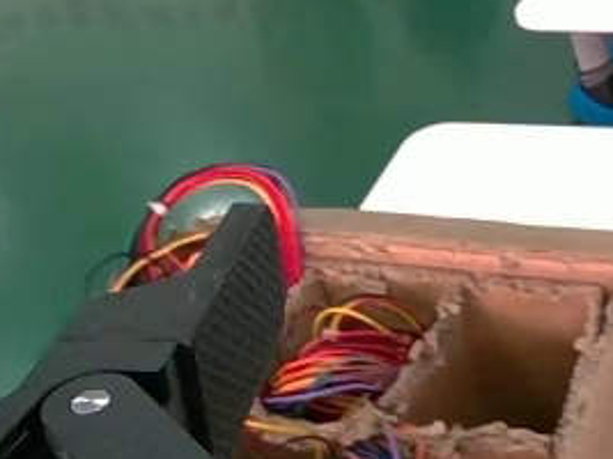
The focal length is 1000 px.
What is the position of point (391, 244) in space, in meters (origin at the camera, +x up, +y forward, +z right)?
(-0.008, 0.531, 0.046)

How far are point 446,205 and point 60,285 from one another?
5.451 feet

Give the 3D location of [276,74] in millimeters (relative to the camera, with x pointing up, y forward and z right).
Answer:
(469, 3098, -78)

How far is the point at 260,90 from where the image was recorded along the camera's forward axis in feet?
9.953

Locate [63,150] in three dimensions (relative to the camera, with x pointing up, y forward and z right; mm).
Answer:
(225, 3011, -654)

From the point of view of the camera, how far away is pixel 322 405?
0.479 metres

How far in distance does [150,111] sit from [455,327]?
8.756 feet

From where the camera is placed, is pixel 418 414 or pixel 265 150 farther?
pixel 265 150

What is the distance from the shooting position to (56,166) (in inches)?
116.47

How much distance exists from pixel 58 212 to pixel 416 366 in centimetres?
240.6

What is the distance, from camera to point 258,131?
2.867 meters

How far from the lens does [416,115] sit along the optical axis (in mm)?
2736

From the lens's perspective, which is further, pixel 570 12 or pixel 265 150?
pixel 265 150

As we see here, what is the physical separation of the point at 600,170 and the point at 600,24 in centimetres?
37.6

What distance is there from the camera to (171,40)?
135.34 inches

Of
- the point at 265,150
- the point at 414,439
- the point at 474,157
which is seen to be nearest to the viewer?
the point at 414,439

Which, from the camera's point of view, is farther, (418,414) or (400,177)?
(400,177)

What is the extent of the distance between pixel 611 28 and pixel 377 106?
1.549m

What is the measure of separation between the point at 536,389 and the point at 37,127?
2.798 m

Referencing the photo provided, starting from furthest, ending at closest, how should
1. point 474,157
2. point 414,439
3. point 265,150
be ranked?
point 265,150 > point 474,157 > point 414,439

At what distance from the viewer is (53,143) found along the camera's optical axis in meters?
3.054

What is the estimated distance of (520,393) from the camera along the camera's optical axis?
1.745 ft

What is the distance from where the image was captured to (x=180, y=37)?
11.228 ft
